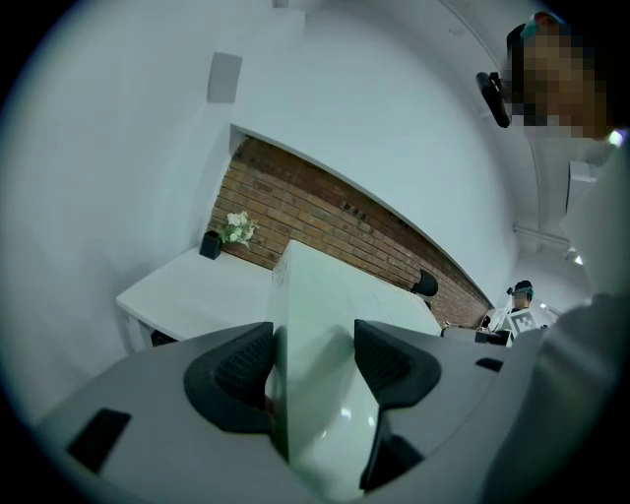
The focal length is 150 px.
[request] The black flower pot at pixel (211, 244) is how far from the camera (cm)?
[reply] Approx. 66.9cm.
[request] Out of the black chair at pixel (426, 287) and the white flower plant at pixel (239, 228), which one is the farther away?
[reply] The black chair.
